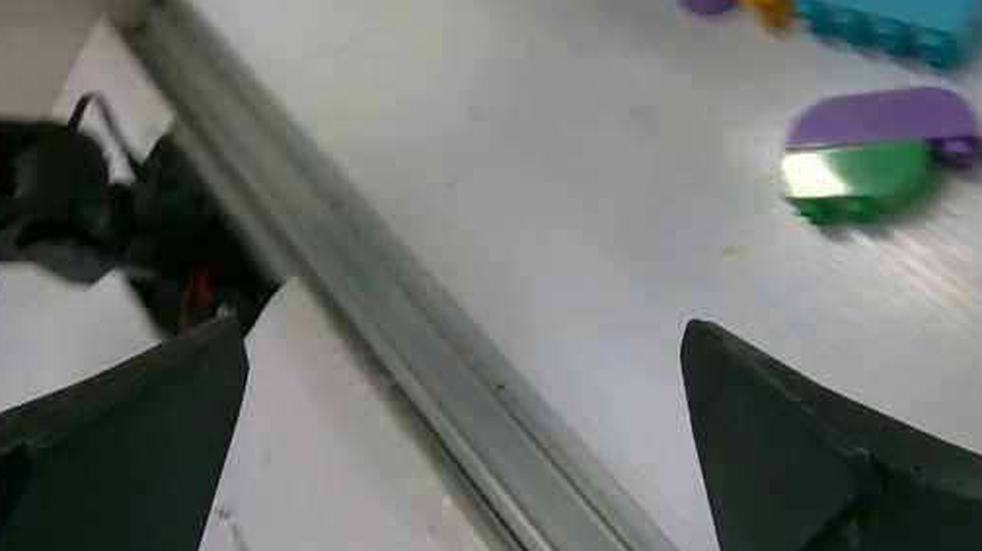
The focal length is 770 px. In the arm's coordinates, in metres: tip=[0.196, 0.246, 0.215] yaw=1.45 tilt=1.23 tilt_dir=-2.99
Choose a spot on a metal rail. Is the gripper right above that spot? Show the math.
Metal rail: pixel (437, 384)
Going straight down, the gripper lands at: (775, 395)
Gap right in the picture: about -0.176 m
Gap up in the picture: about 0.013 m
Picture right, in the arm's axes = (cos(yaw), sin(yaw)) = (cos(1.45), sin(1.45)) = (0.121, 0.993)
Picture up, in the arm's axes = (-sin(yaw), cos(yaw)) = (-0.993, 0.121)
Move = gap right * picture right + gap up * picture up = -0.176 * (0.121, 0.993) + 0.013 * (-0.993, 0.121) = (-0.034, -0.173) m
Target = tip + move = (0.196, 0.246) + (-0.034, -0.173) = (0.162, 0.073) m
Distance to move = sqrt((-0.034)^2 + (-0.173)^2) = 0.176 m
Lined up (within 0.02 m)? 0.176 >= 0.02, so no
